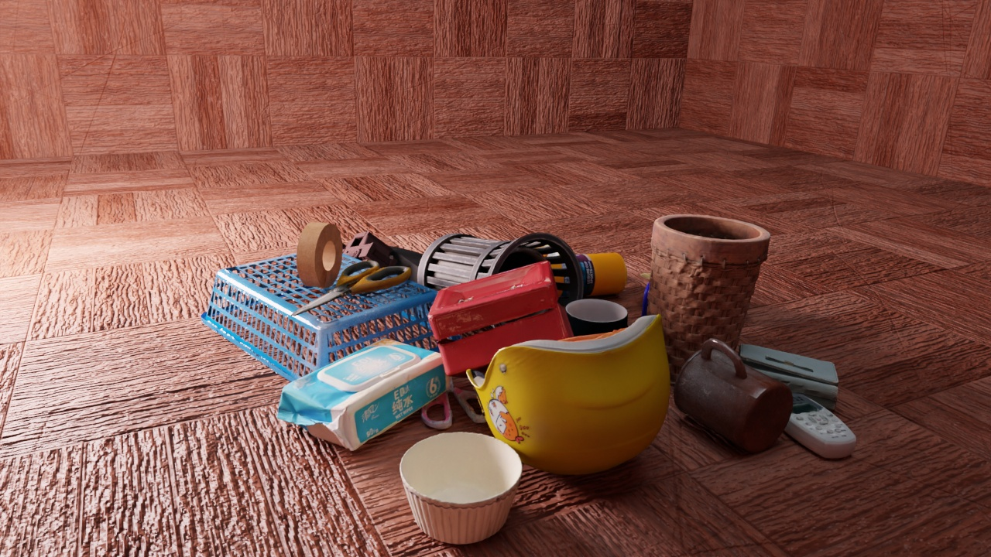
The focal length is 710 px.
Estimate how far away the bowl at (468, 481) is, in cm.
68.0
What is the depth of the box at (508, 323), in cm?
86.9
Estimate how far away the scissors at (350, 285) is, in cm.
99.9
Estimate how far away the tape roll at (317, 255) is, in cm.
102.0
